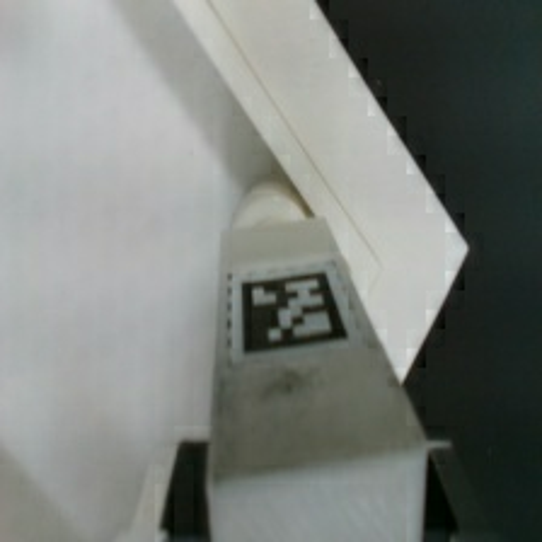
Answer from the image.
farther target (the spot at [468, 105], the spot at [427, 216]): the spot at [468, 105]
range to the spot at [18, 356]: 15.3 cm
the spot at [49, 197] depth from viewpoint: 14.6 cm
direct distance the spot at [468, 105]–the spot at [158, 211]: 12.1 cm
the spot at [158, 211] depth estimate: 14.8 cm
depth to the spot at [114, 439]: 15.8 cm
the spot at [156, 64] depth: 14.1 cm
